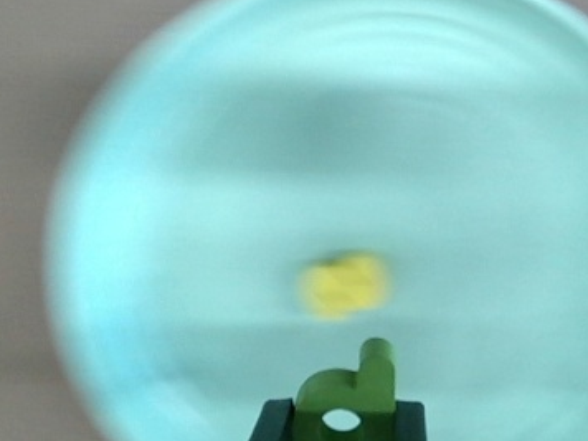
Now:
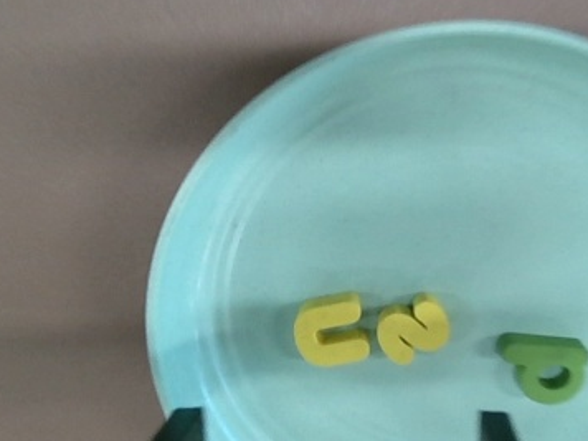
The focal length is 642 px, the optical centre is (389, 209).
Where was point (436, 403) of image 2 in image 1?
hidden
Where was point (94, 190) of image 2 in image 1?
[21, 101]
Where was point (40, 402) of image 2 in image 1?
out of view
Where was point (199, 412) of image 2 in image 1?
on the gripper
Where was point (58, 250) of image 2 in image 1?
out of view
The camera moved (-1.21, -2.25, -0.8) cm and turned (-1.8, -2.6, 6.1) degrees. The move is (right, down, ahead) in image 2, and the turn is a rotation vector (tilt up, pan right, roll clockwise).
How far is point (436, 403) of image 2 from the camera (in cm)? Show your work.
Same point in image 1: hidden, so can't triangulate
Estimated depth: about 23.6 cm
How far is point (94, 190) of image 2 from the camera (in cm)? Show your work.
Same point in image 1: (21, 101)
Lens distortion: small
With the camera's turn undone = (21, 101) rotated by (1.8, 2.6, -6.1) degrees = (47, 121)
Parallax in y = 121 - 190 = -69 px
Pixels from centre = 121 - 209 = -88 px
Depth = (focal length * move down - pixels from centre * move ahead) / parallax = (642 * (-2.25) - (-88) * (-0.8)) / (-69) = (-1444.5 - 70.4) / (-69) = -1514.9 / (-69) = 22.0 cm
